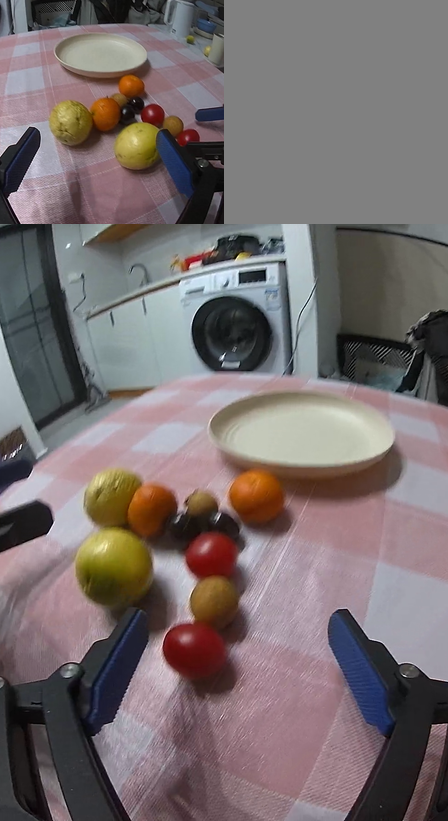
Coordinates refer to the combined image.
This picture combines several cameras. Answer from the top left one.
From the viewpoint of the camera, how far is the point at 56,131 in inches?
6.07

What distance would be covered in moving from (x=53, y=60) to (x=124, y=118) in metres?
0.21

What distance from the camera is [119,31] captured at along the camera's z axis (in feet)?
1.58

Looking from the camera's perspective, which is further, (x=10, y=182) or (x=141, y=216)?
(x=141, y=216)

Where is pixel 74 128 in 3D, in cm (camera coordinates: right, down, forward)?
(-3.7, 1.7, 15.4)

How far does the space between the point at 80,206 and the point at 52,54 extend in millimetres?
317

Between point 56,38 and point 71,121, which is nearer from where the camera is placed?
point 71,121

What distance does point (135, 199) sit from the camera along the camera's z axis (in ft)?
0.47

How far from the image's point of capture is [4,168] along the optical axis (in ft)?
0.21

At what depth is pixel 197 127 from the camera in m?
0.21

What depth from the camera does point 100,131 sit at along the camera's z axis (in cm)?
19.8

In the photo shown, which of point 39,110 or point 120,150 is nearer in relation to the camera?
point 120,150

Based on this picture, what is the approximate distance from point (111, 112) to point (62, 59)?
190 mm

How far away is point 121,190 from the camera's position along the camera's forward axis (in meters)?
0.15

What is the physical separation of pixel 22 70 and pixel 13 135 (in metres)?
0.16

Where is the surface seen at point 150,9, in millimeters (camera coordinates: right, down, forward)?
(375, -897, 1173)

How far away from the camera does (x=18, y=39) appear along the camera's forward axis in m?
0.39
